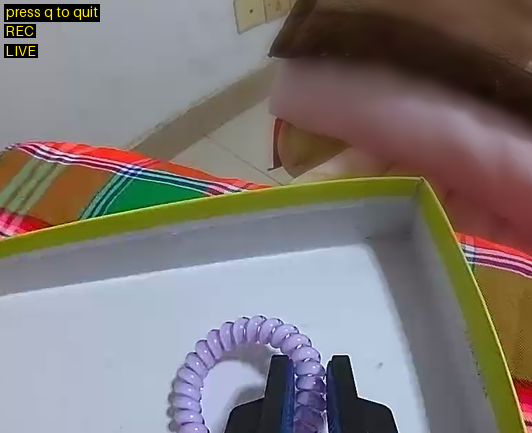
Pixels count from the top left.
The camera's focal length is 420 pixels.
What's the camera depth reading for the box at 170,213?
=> Approximately 15.6 centimetres.
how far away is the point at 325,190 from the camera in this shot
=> Approximately 15.2 centimetres.
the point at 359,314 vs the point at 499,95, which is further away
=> The point at 499,95.
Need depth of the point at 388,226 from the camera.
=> Approximately 15.8 centimetres.
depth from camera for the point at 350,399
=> Approximately 8.7 centimetres.
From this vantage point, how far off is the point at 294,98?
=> Approximately 33.3 centimetres.
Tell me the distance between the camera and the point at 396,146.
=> Approximately 26.7 centimetres.
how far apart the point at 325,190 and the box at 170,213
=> Approximately 5.8 centimetres.
